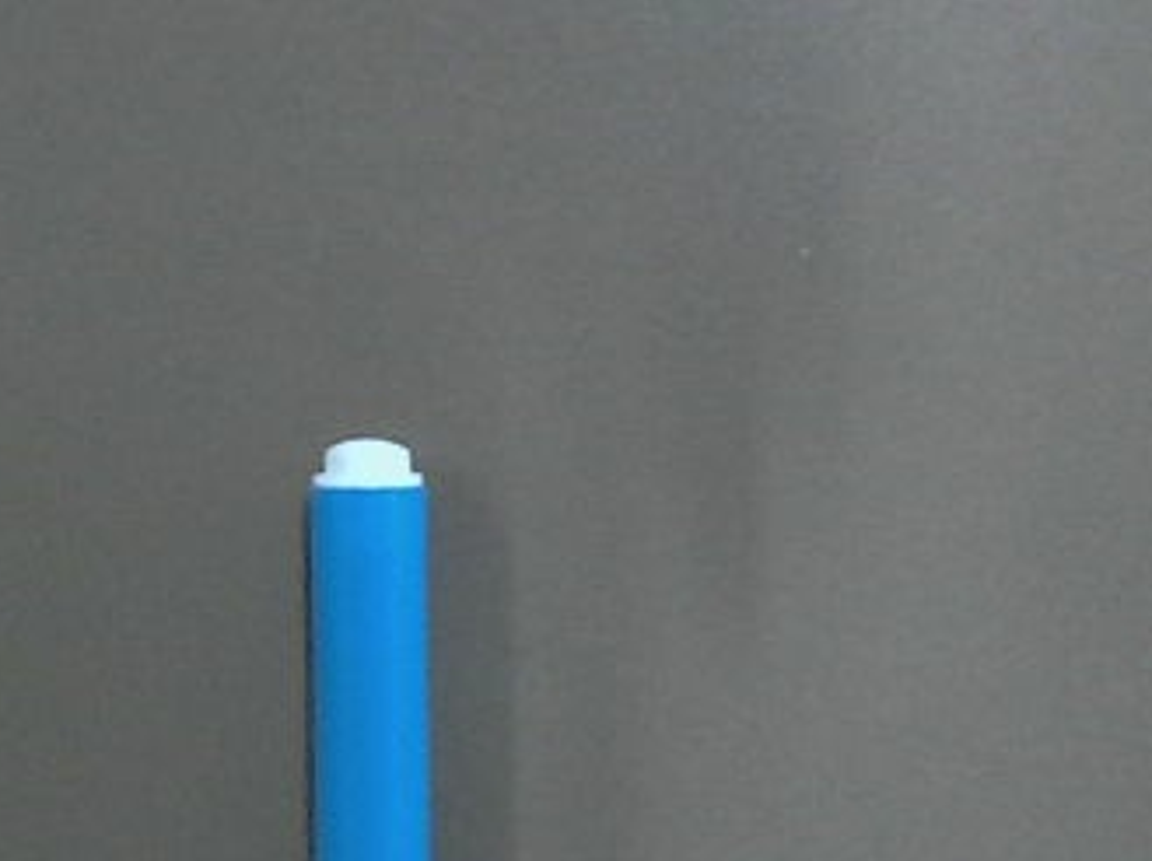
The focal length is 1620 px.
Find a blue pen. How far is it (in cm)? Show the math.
Pixel: (369, 498)
Opposite edges: (316, 807), (428, 806)
Size in the image = √((428 − 316)² + (807 − 806)²) = 112 px
Real size ≈ 1.4 cm
Distance from the camera = focal length × real size ÷ size in the image = 1620 × 1.4 ÷ 112 = 20.2 cm
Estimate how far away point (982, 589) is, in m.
0.21
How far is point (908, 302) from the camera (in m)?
0.21
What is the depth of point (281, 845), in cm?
21.0
